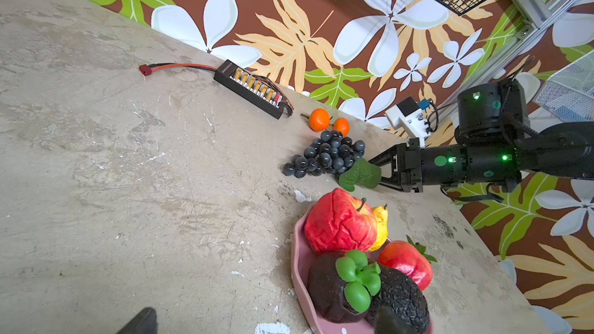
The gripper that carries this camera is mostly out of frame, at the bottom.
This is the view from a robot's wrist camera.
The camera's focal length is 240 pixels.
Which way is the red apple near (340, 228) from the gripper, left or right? Right.
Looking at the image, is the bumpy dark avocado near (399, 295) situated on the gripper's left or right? Right.
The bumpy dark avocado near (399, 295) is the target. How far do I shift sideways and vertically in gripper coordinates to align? 128 millimetres right and 102 millimetres down.
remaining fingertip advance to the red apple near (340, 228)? 138 millimetres.
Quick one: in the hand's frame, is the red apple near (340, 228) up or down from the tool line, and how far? 58 millimetres down.
